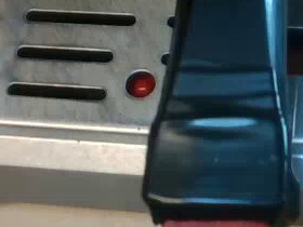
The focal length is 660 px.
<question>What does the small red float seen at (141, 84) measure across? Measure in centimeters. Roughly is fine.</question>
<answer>That'd be about 1 cm.</answer>
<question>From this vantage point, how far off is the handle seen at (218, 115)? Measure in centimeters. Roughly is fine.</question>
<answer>The handle seen at (218, 115) sits about 12 cm away.</answer>
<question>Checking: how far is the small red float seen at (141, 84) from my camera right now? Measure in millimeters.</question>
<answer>Looks like 240 mm.</answer>
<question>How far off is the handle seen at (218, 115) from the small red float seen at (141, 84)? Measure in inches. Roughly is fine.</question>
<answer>Straight line: 5 in.</answer>
